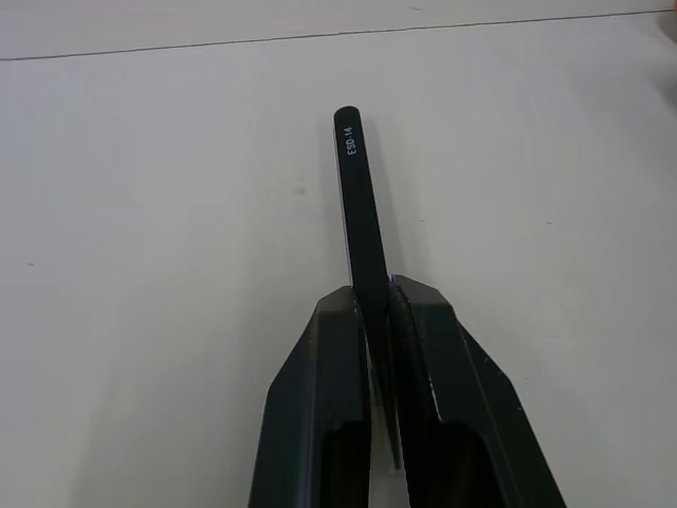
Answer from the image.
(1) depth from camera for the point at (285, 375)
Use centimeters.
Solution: 6.7
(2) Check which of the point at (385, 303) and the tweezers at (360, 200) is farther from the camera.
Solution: tweezers at (360, 200)
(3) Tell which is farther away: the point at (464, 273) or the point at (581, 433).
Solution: point at (464, 273)
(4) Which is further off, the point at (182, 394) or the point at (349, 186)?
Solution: point at (349, 186)
